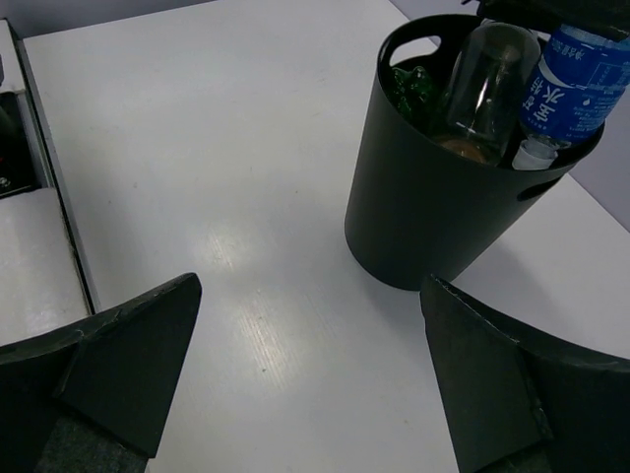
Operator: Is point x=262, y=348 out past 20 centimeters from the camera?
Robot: Yes.
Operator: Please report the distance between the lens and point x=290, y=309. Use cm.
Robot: 46.1 centimeters.
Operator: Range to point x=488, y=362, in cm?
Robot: 8.8 centimeters.
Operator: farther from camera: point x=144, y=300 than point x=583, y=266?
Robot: No.
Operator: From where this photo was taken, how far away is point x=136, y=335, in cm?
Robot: 10.1 centimeters.
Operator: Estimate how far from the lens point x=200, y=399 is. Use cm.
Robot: 40.3 centimeters.
